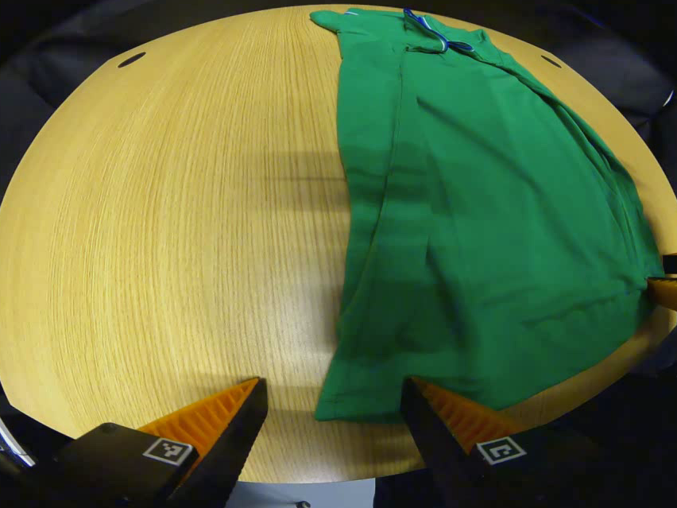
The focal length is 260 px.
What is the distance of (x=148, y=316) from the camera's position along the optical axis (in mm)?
145

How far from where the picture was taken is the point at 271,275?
155 millimetres

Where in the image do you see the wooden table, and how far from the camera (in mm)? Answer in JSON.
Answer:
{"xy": [169, 216], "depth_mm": 162}

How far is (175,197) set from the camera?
0.166m

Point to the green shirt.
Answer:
(487, 216)

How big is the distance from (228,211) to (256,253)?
0.042 metres

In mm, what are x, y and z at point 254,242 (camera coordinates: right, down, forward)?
(-55, -9, 159)

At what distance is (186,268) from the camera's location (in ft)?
0.506

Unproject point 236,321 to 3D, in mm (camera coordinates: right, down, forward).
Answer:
(-66, 48, 148)

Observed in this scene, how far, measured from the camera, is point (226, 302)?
15.0 cm

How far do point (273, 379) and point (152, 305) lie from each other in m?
0.108

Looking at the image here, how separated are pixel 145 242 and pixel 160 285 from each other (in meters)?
0.043

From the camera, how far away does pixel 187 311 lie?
14.8 centimetres

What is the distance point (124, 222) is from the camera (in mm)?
161

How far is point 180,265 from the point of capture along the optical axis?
15.5 centimetres

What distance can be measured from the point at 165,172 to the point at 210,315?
0.144 m
